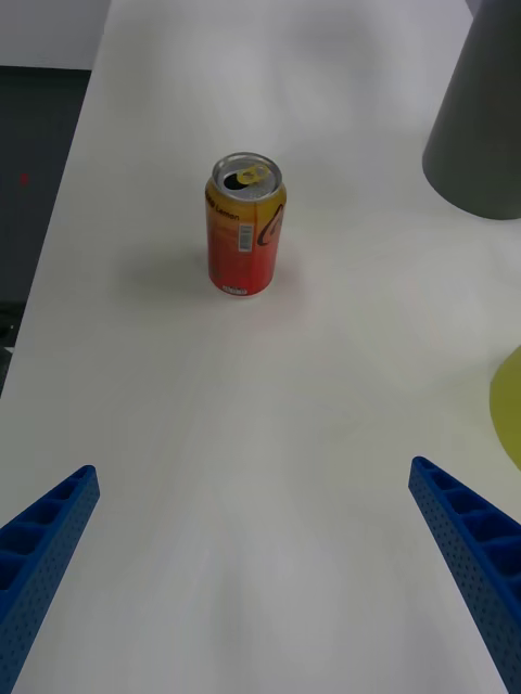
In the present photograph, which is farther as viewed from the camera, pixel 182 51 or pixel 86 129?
pixel 182 51

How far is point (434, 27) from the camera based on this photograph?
2.343 feet

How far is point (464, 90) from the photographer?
437 mm

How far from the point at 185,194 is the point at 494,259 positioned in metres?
0.355

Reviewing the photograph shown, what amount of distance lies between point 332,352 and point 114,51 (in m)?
0.541

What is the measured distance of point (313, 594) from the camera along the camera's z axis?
0.995 ft

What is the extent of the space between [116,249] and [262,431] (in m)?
0.234

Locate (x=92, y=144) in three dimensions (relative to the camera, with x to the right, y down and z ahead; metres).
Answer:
(-0.193, -0.243, 0.499)

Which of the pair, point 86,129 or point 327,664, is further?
point 86,129

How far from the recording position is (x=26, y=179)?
1710 mm

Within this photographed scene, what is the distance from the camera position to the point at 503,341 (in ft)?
1.391

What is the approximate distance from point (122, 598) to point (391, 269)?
0.386 m

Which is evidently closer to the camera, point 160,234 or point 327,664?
point 327,664

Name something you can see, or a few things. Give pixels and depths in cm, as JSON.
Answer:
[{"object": "can", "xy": [244, 240], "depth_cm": 34.5}]

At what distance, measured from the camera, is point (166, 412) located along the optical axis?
0.354m

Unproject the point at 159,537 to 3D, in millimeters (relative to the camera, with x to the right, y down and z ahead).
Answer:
(-71, 136, 309)

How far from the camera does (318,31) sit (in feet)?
2.221

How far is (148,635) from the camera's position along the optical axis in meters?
0.280
